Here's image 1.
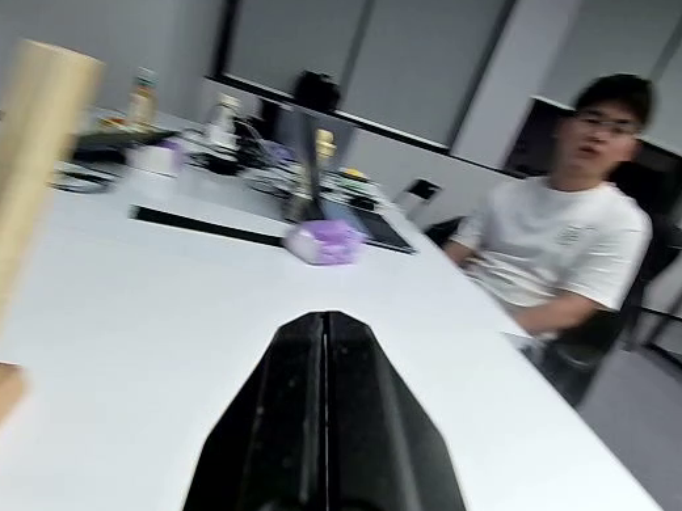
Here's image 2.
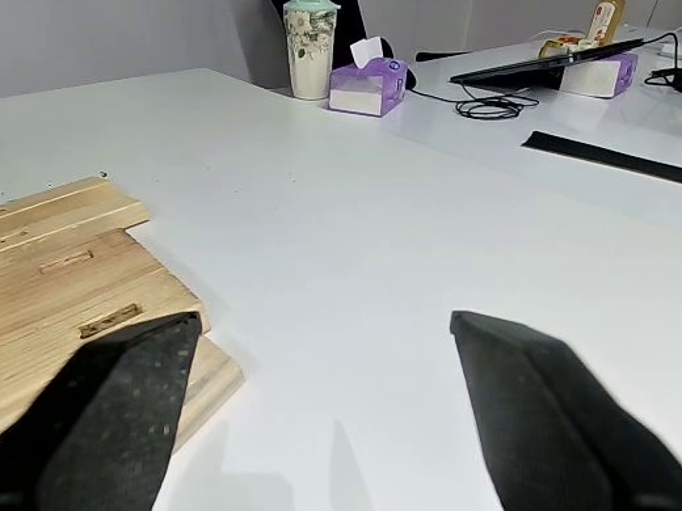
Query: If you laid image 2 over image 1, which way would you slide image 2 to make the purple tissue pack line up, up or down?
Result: down
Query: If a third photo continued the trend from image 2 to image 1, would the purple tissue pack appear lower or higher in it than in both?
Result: lower
